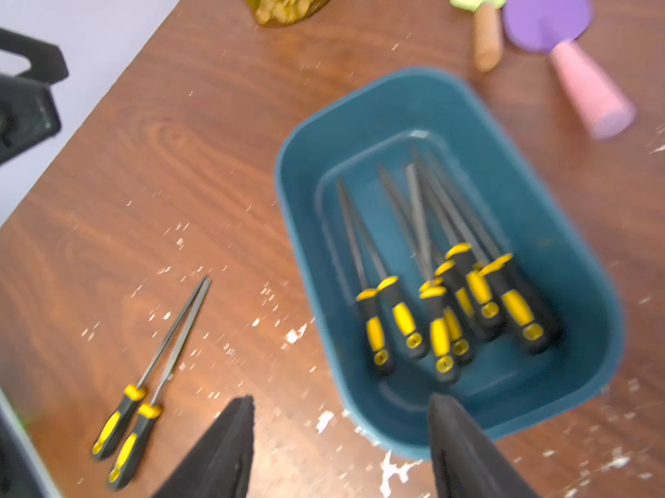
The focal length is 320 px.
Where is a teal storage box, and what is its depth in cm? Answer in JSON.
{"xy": [418, 107], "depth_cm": 28.1}
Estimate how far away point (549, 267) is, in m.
0.213
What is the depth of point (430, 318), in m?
0.237
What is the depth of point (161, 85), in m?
0.481
